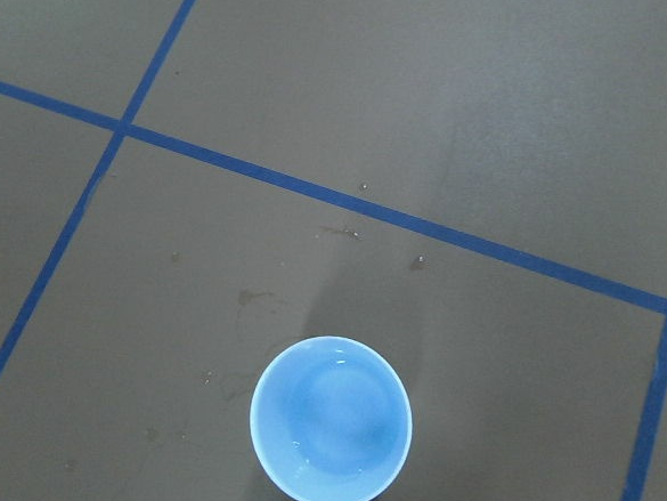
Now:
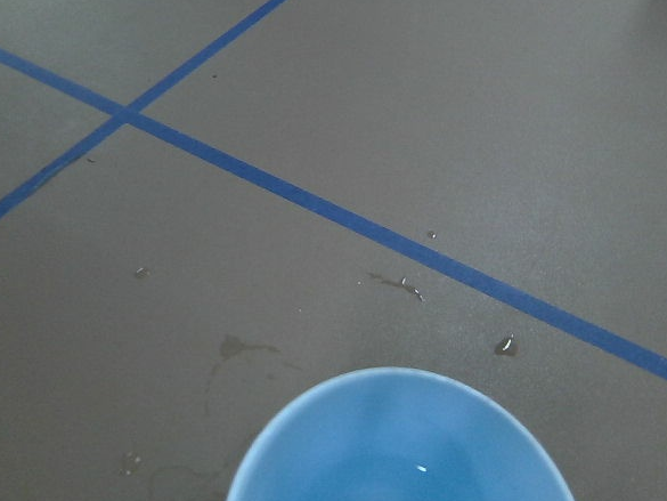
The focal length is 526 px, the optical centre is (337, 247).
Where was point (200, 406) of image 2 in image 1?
[235, 338]
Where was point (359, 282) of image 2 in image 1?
[317, 236]
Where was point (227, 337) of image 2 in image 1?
[240, 292]
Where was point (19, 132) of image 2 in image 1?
[55, 162]
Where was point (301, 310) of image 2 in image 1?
[282, 264]
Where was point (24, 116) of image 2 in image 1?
[52, 147]
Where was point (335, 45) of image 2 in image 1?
[266, 9]
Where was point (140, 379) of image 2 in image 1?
[197, 328]
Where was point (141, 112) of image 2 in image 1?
[133, 122]
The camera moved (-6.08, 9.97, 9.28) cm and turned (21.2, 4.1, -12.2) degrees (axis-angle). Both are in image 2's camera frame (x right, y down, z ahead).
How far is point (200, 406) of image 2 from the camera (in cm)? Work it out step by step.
In image 1: (235, 338)
Lens distortion: small
Without the rotation = (235, 338) rotated by (-21.2, -4.1, 12.2) degrees = (135, 532)
Disparity in y = 532 − 406 = 126 px
Pixels from centre = 532 − 247 = 285 px
Depth = (focal length × move down − pixels from centre × move ahead) ÷ disparity = (526 × 9.97 − 285 × 9.28) ÷ 126 = (5244.22 − 2644.8) ÷ 126 = 2599.42 ÷ 126 = 20.6 cm
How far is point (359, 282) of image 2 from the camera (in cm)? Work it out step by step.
In image 1: (317, 236)
Lens distortion: small
Without the rotation = (317, 236) rotated by (-21.2, -4.1, 12.2) degrees = (258, 429)
Disparity in y = 429 − 282 = 147 px
Pixels from centre = 429 − 247 = 182 px
Depth = (focal length × move down − pixels from centre × move ahead) ÷ disparity = (526 × 9.97 − 182 × 9.28) ÷ 147 = (5244.22 − 1688.96) ÷ 147 = 3555.26 ÷ 147 = 24.2 cm
